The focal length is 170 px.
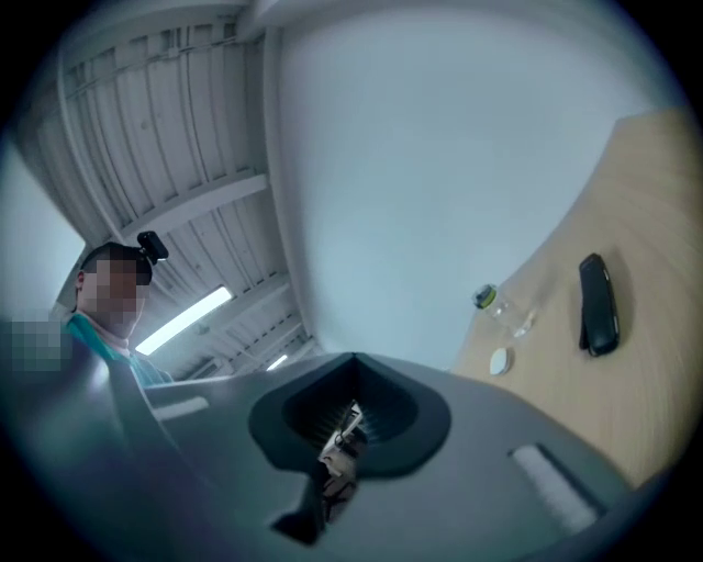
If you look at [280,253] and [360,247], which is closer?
[360,247]

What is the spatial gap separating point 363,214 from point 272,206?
109.1cm

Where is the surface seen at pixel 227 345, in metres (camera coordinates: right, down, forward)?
(-2.213, 1.199, 2.410)

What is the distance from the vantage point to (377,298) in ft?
4.17

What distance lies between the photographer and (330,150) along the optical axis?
80.1cm

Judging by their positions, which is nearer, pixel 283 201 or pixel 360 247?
pixel 360 247

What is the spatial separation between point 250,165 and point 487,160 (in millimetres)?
1754

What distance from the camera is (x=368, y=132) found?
1.989 ft

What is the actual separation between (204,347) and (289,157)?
2896mm

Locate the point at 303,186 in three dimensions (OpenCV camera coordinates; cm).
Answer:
(-37.0, -68.6, 112.5)

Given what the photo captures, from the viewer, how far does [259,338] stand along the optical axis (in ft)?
10.18

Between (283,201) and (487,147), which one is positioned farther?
(283,201)

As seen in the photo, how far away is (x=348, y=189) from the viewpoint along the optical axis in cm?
87.9

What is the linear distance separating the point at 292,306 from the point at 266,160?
2.81 meters

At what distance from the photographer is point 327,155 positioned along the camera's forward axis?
0.83m

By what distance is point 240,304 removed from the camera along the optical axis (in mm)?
2026

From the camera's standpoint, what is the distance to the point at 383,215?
0.83 metres

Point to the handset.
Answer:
(597, 304)
